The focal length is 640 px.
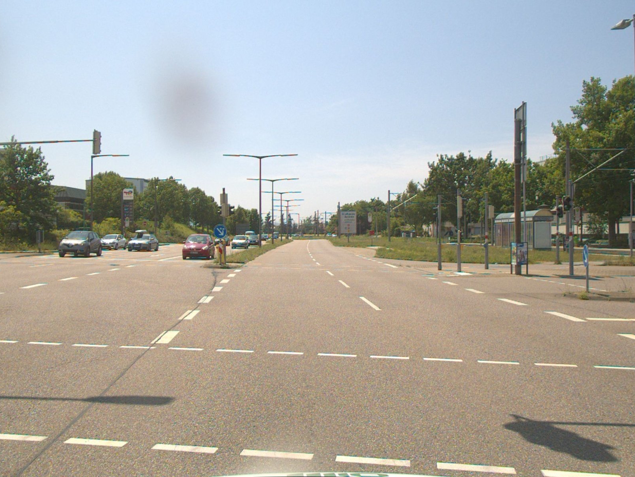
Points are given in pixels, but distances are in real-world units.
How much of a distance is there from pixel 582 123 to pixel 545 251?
22.8 metres

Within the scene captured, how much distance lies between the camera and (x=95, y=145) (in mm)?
33381

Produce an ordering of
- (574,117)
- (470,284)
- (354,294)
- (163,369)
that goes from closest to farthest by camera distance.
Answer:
1. (163,369)
2. (354,294)
3. (470,284)
4. (574,117)

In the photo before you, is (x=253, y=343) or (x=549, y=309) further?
(x=549, y=309)

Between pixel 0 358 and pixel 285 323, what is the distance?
15.5 feet

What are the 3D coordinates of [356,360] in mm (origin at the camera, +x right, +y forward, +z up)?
(481, 7985, -1442)

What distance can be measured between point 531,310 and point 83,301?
9.81 metres

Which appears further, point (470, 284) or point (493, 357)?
point (470, 284)

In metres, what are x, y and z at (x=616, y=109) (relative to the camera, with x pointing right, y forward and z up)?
(28.31, 61.24, 11.60)

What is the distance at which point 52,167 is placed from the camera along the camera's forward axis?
2392 inches

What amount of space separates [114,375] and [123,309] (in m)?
6.38

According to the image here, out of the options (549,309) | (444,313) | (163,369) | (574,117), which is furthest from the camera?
(574,117)

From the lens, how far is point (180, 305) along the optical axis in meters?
13.8

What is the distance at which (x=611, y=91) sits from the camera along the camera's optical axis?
60957mm

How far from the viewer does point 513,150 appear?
26.3m

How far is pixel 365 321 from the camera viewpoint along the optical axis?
38.2ft

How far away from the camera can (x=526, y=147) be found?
26.1 meters

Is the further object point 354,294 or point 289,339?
point 354,294

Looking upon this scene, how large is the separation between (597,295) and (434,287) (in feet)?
15.2

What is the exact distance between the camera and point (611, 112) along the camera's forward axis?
62.6m

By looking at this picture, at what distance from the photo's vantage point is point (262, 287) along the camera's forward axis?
19136 mm

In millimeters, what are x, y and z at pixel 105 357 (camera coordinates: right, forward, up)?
(-2685, 8061, -1427)

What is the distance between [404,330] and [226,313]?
3.78m
